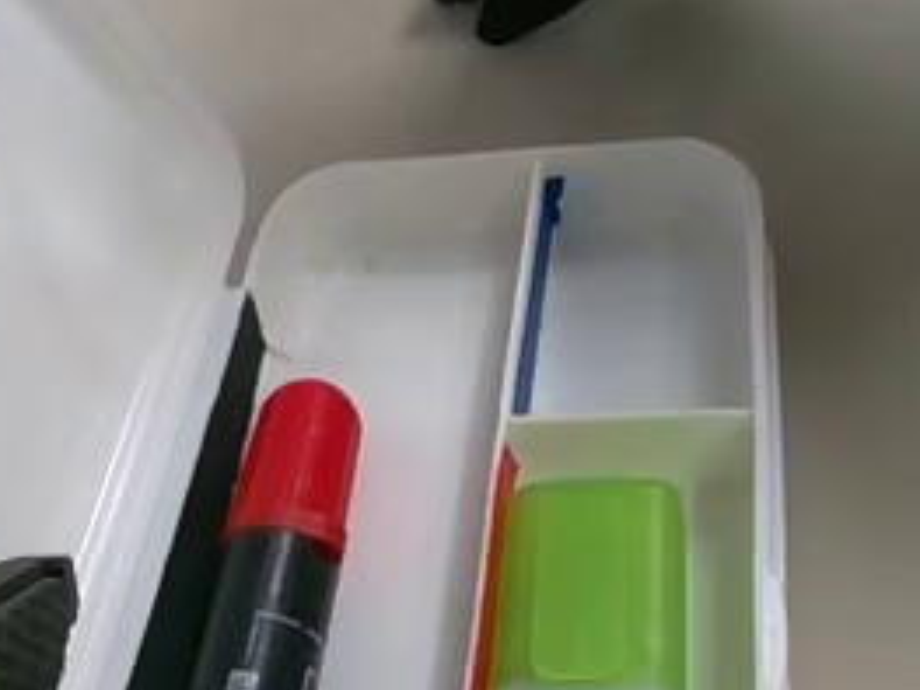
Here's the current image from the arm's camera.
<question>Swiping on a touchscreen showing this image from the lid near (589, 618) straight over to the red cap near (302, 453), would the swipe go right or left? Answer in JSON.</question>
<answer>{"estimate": "left"}</answer>
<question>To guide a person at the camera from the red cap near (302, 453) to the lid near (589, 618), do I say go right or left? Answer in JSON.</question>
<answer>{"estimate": "right"}</answer>
